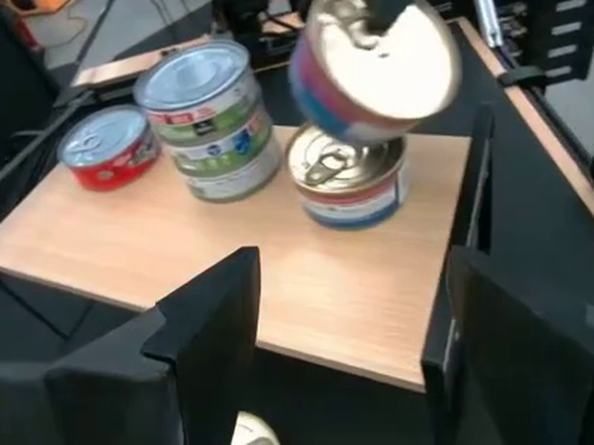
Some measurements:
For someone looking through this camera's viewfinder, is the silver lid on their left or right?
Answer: right
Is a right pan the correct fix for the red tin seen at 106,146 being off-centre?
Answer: no
